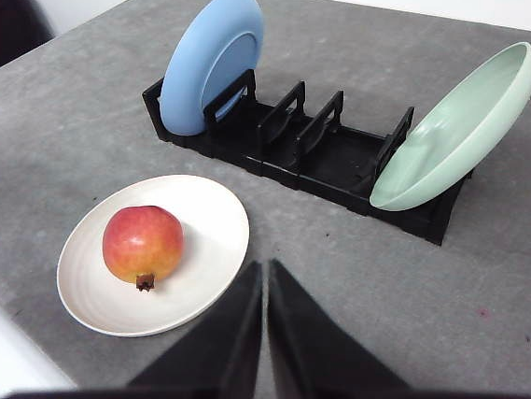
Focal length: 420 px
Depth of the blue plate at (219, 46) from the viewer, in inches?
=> The depth is 18.6 inches.
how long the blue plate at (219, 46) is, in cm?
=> My estimate is 18.0 centimeters.
